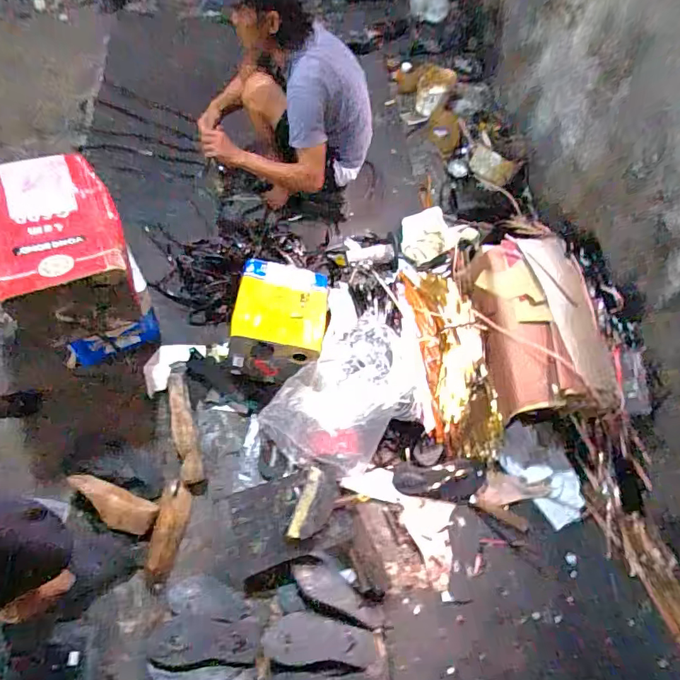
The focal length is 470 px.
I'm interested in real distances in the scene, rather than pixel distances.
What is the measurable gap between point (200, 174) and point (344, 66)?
0.667m

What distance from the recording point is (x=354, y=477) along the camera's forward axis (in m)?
1.253

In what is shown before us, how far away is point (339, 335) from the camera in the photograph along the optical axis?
53.36 inches

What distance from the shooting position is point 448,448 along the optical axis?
1313 millimetres

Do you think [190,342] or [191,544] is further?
[190,342]

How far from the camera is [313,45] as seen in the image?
1270mm

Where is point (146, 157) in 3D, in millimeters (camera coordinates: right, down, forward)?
(-723, -683, 1751)

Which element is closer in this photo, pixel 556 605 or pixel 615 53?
pixel 556 605

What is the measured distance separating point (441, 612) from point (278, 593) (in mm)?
403

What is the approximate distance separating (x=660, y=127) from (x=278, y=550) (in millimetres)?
1551

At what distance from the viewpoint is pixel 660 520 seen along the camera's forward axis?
1304 mm

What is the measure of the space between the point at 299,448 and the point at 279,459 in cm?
6.4

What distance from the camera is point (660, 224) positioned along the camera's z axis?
4.409 feet

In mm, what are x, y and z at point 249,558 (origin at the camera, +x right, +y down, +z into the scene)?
(-211, 509, 1091)

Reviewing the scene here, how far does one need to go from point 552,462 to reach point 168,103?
1.868 meters

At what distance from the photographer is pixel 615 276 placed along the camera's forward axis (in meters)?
1.440

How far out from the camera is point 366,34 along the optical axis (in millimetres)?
2063

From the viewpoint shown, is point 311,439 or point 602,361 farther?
point 602,361

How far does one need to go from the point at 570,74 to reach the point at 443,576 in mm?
1668

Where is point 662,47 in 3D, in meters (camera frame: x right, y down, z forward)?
(0.906, -0.821, 1.316)

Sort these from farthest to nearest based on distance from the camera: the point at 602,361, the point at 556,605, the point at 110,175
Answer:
the point at 110,175, the point at 602,361, the point at 556,605

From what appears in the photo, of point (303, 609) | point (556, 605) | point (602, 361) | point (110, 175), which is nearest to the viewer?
point (303, 609)

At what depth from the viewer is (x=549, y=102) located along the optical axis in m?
1.746
